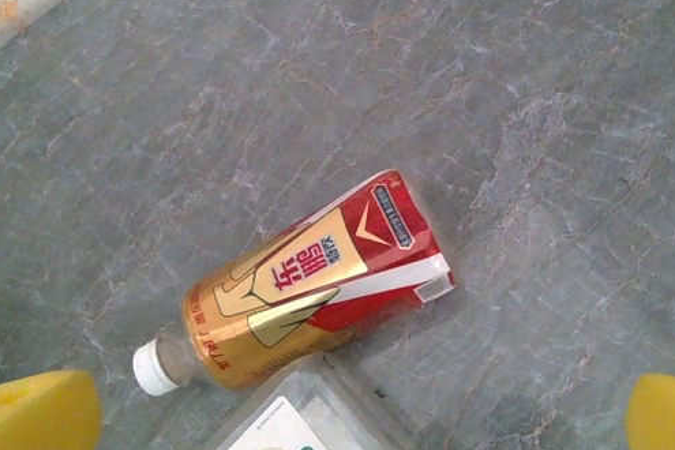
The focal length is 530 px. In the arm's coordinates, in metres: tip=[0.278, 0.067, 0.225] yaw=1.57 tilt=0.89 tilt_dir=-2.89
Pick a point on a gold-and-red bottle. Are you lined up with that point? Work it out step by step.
Gold-and-red bottle: at (363, 262)
Where the gripper would land, going straight down: (480, 412)
Error right in the image: about -0.044 m
Error up in the image: about 0.068 m
Image right, in the arm's axes = (cos(yaw), sin(yaw)) = (cos(1.57), sin(1.57)) = (0.001, 1.000)
Image up, in the arm's axes = (-sin(yaw), cos(yaw)) = (-1.000, 0.001)
Move = error right * image right + error up * image up = -0.044 * (0.001, 1.000) + 0.068 * (-1.000, 0.001) = (-0.068, -0.044) m
Target = tip + move = (0.278, 0.067) + (-0.068, -0.044) = (0.210, 0.023) m
Distance to move = sqrt((-0.068)^2 + (-0.044)^2) = 0.081 m
Lined up (within 0.02 m)? 0.081 >= 0.02, so no
